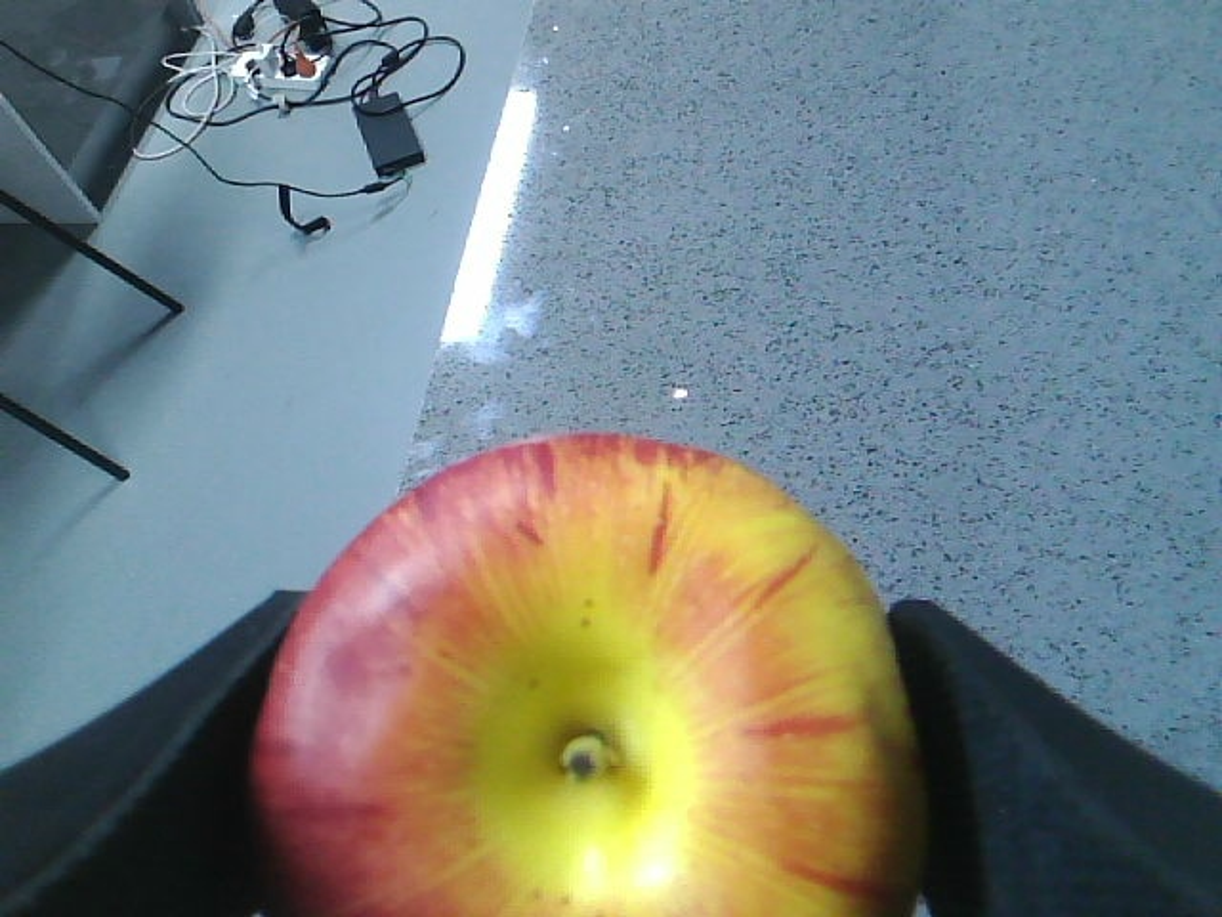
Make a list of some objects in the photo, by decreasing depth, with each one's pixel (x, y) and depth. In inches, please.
white power strip: [262, 65]; 80.9 in
black power adapter: [384, 125]; 75.6 in

